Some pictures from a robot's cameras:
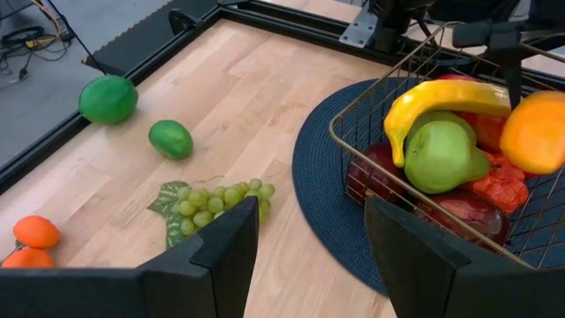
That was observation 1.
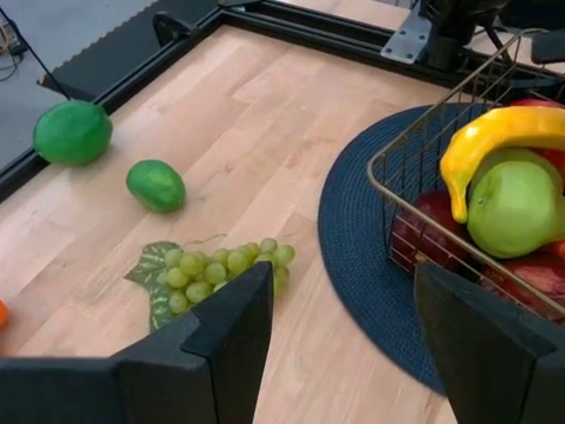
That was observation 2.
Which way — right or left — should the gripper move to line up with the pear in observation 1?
Right
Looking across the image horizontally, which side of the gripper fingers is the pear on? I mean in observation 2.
Right
